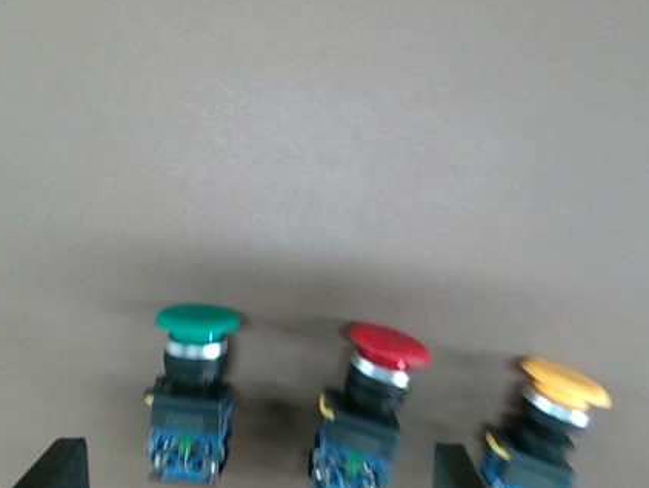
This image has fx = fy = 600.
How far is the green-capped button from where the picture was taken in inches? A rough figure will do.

10

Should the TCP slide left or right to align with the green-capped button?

left

